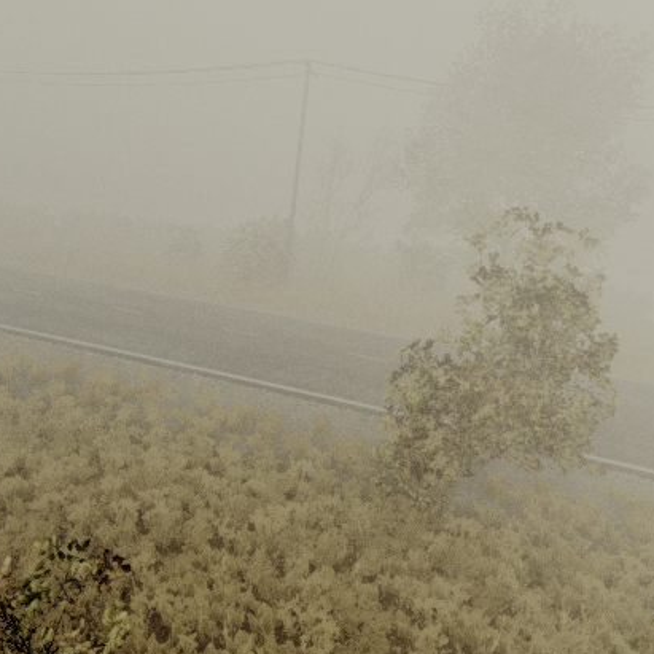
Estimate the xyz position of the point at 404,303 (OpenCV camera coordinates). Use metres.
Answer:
(4.26, -1.42, 28.32)

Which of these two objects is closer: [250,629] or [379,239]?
[250,629]

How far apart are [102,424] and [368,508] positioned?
6.89m

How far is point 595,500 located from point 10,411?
44.8ft

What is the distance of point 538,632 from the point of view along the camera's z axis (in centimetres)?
794

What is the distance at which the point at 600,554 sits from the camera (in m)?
10.2

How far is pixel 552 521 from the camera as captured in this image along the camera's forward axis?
11213 mm

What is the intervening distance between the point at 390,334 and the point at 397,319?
3552mm

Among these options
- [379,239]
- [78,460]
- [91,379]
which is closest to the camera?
[78,460]

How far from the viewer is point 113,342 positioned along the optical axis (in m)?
17.3

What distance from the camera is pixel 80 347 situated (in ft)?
55.4

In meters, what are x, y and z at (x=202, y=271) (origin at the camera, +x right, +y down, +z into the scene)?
(-7.58, -3.46, 30.47)

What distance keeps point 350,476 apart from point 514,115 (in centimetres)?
1686

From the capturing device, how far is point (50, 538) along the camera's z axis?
11.9 ft

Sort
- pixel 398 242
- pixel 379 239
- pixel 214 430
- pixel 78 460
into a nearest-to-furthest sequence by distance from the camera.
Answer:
pixel 78 460 < pixel 214 430 < pixel 398 242 < pixel 379 239

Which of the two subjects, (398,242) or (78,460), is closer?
(78,460)

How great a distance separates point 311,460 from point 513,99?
1810 cm

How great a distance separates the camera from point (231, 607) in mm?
8151

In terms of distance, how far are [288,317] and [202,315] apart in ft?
12.4

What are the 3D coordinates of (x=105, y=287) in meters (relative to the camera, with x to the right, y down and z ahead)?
(-10.61, -1.96, 23.90)

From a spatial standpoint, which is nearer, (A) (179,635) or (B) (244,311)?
(A) (179,635)
